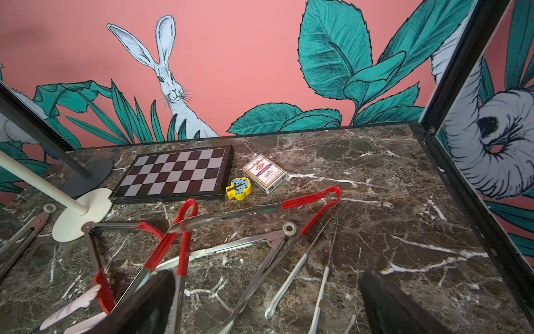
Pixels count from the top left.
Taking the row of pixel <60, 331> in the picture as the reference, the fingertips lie above it.
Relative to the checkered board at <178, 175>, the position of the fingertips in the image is lower.
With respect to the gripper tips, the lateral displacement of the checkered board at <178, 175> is 21 cm to the left.
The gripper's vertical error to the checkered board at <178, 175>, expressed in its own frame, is 12 cm down.
